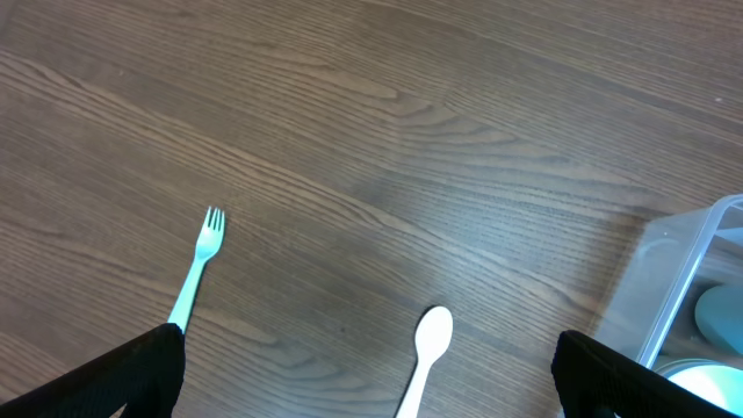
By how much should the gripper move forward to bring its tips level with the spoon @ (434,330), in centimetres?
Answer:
20.4 centimetres.
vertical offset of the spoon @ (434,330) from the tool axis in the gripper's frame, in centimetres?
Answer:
Down by 19.1 centimetres.
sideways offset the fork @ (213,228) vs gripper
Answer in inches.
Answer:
Left by 6.5 inches.
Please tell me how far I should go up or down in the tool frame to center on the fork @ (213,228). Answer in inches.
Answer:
Down by 4.6 inches.
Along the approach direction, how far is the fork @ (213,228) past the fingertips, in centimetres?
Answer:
27.0 centimetres.
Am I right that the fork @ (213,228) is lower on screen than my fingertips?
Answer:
No.
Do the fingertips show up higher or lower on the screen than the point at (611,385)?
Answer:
Higher.
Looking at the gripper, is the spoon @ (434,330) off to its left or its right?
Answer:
Right.
